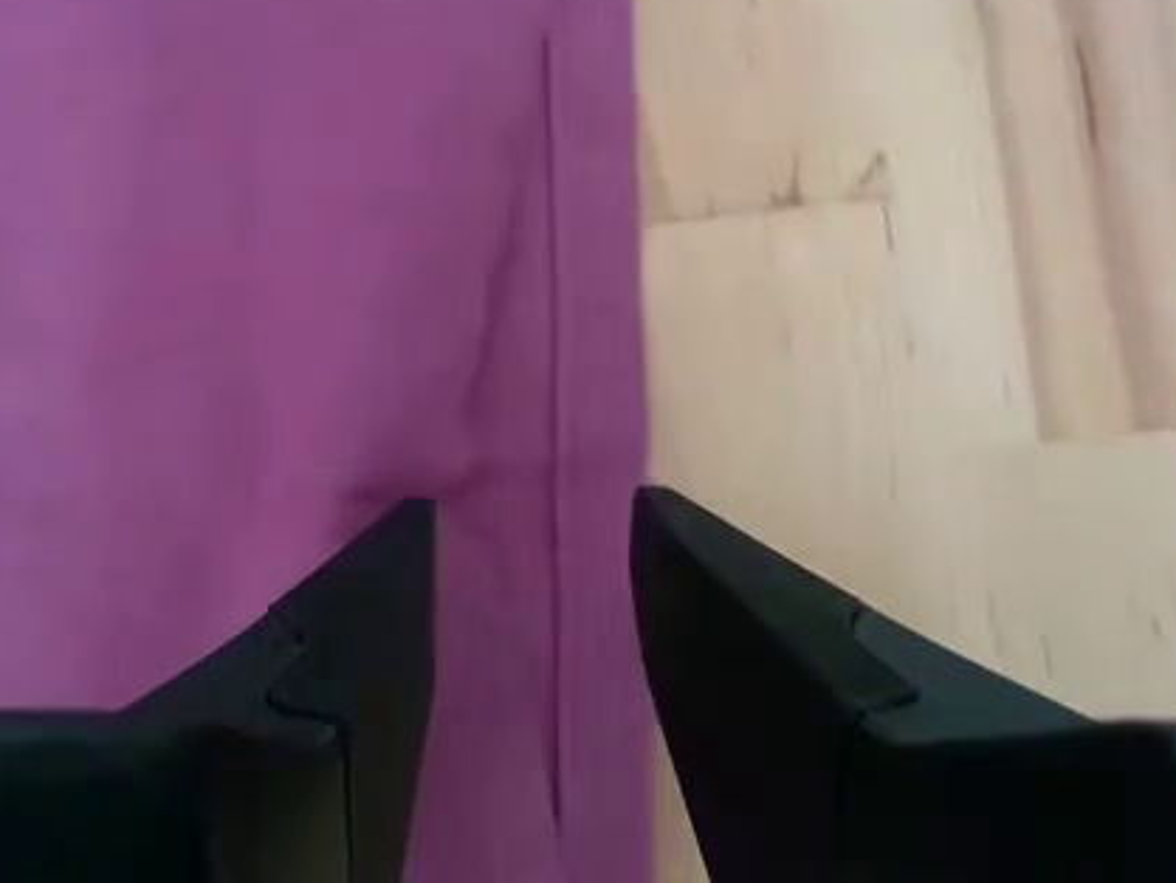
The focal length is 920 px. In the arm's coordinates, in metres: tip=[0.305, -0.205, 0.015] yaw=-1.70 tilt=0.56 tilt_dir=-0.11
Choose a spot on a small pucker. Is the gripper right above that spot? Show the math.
Small pucker: at (444, 475)
Where the gripper would land: (529, 549)
Error right in the image ≈ -0.012 m
Error up in the image ≈ 0.012 m
Image right, in the arm's axes = (cos(yaw), sin(yaw)) = (cos(-1.70), sin(-1.70)) = (-0.129, -0.992)
Image up, in the arm's axes = (-sin(yaw), cos(yaw)) = (0.992, -0.129)
Move = error right · image right + error up · image up = -0.012 · (-0.129, -0.992) + 0.012 · (0.992, -0.129) = (0.013, 0.010) m
Goal = tip + move = (0.305, -0.205) + (0.013, 0.010) = (0.318, -0.195) m
Distance to move = √(0.013² + 0.010²) = 0.016 m
Lined up (within 0.02 m)? 0.016 < 0.02, so yes
